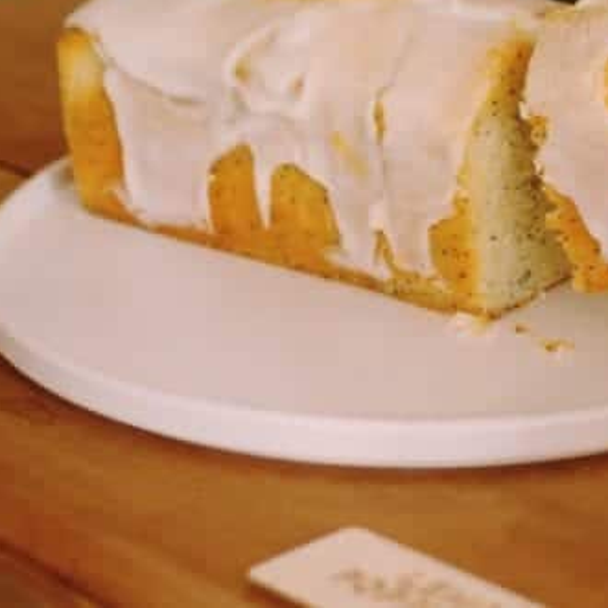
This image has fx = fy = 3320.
the lemon loaf cake at pixel (319, 120) distance from viewpoint - 99.0 centimeters
camera depth of the round white plate at pixel (378, 343) - 95.0 centimeters
range to the spot at (142, 23) - 104.7 centimeters
Distance (the round white plate at pixel (378, 343), the lemon loaf cake at pixel (319, 120)) - 7.7 centimeters
the spot at (371, 54) depth estimate - 98.3 centimeters
depth to the spot at (408, 87) - 96.9 centimeters
